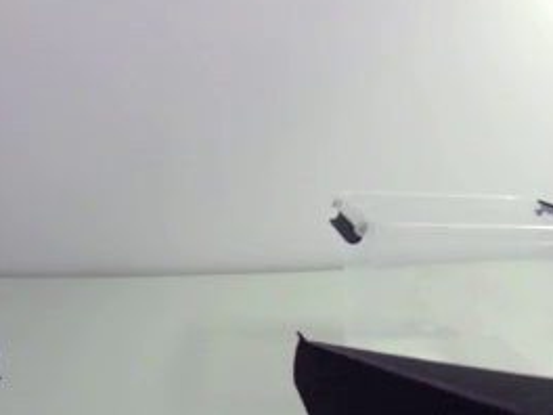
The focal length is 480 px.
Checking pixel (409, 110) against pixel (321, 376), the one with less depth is pixel (321, 376).
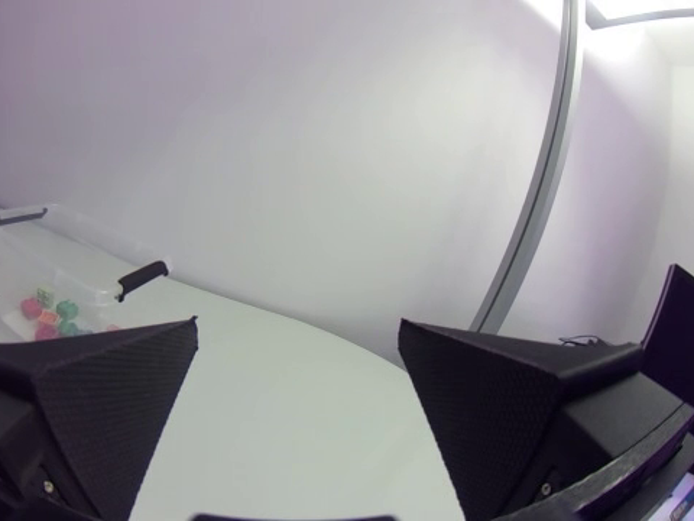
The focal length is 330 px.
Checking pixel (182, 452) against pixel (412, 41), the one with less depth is pixel (182, 452).
